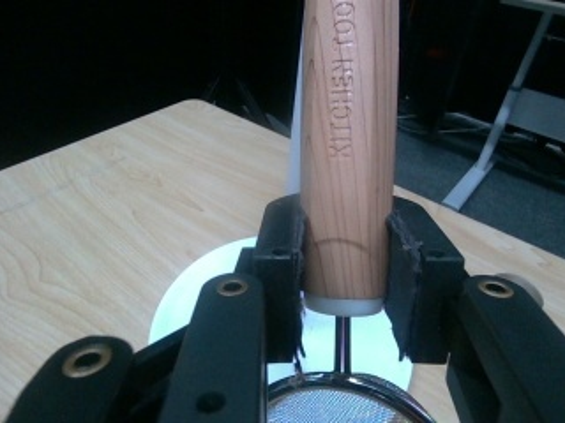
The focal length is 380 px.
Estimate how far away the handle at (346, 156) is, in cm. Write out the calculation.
Actual span ≈ 2.2 cm
Opposite edges: (302, 156), (392, 158)
Apparent span = √((392 - 302)² + (158 - 156)²) = 90 px
Distance = focal length × actual span / apparent span = 380 × 2.2 / 90 = 9.3 cm
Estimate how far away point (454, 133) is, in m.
1.920
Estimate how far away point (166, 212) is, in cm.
42.6
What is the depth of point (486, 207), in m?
1.478
